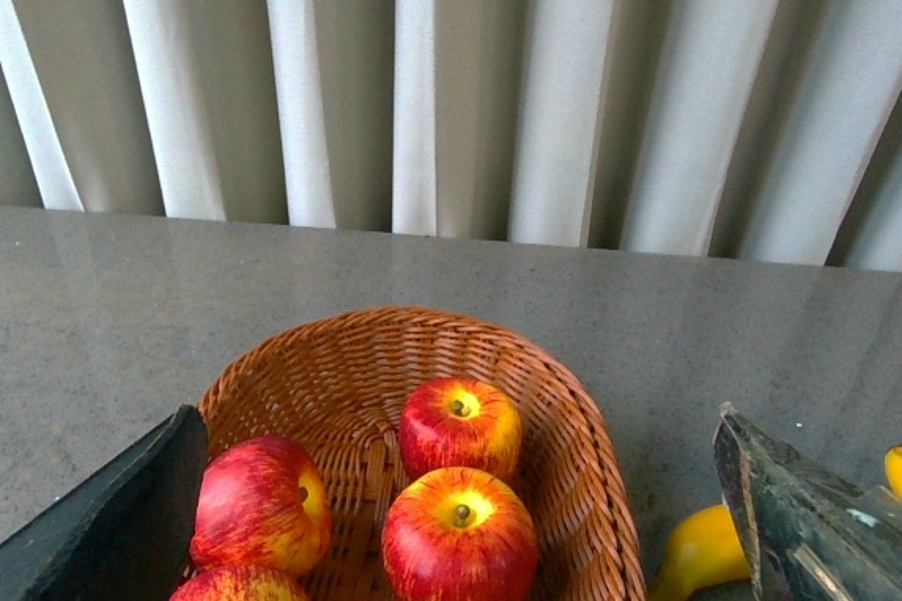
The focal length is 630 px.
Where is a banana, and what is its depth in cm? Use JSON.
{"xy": [704, 556], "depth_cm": 33.0}
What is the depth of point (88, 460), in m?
0.415
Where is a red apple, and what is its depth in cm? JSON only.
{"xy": [458, 420], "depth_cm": 33.3}
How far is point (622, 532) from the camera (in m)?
0.283
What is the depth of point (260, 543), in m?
0.277
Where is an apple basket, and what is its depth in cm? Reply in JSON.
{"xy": [329, 383], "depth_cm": 43.6}
